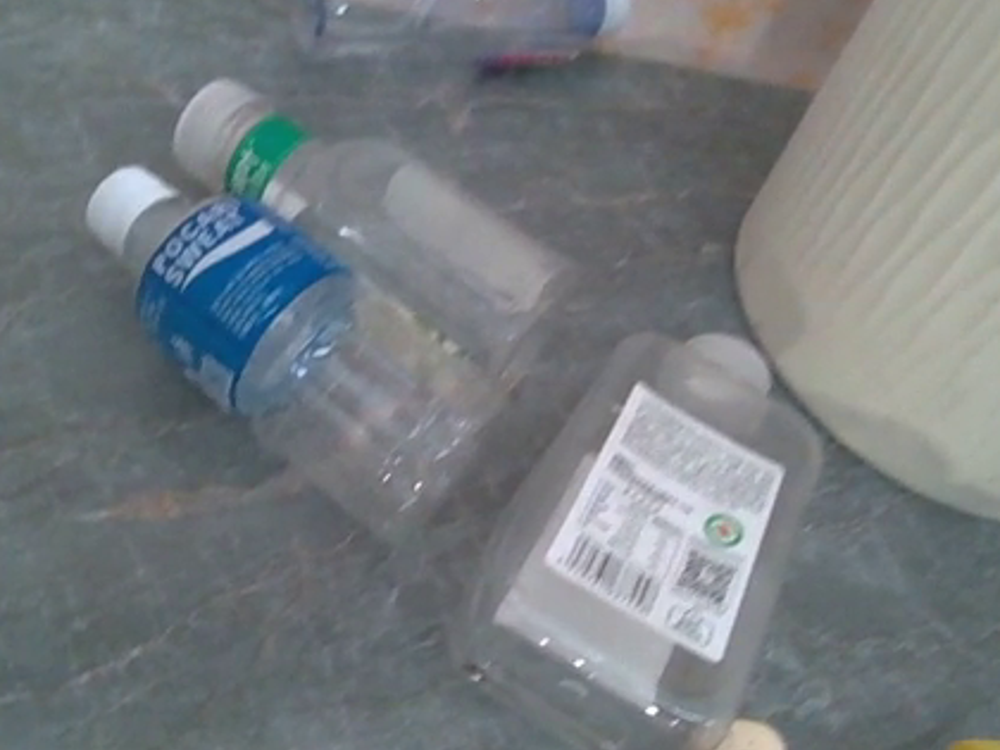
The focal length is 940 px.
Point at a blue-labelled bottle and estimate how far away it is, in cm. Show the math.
Pixel: (282, 334)
Edges: (221, 403), (335, 260)
Apparent span = √((335 − 221)² + (403 − 260)²) = 183 px
Physical span ≈ 6.0 cm
Distance = focal length × physical span / apparent span = 940 × 6.0 / 183 = 30.8 cm
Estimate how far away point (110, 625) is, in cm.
28.5
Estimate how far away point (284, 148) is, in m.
0.351
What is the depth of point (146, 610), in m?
0.291
